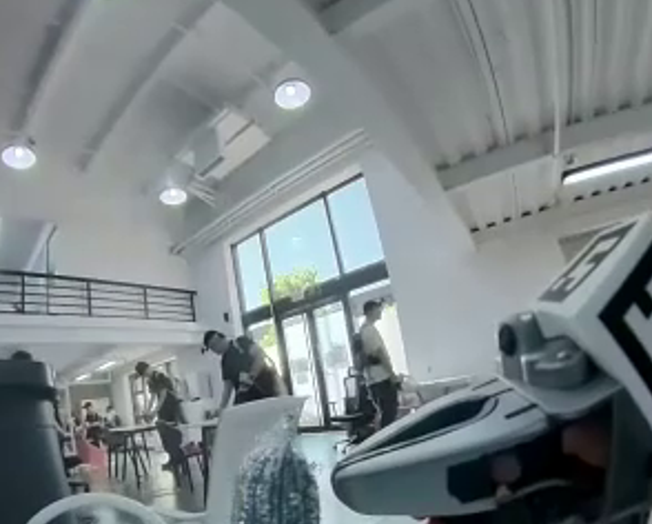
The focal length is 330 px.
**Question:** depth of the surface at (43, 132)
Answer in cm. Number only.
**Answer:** 420.9

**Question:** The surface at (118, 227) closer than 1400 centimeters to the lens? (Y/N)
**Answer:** Y.

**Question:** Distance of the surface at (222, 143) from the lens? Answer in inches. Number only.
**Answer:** 209.1

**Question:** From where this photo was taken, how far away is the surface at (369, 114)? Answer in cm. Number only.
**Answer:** 205.5

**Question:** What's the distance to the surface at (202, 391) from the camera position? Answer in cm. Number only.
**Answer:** 579.1

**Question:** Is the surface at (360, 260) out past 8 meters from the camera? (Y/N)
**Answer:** N.

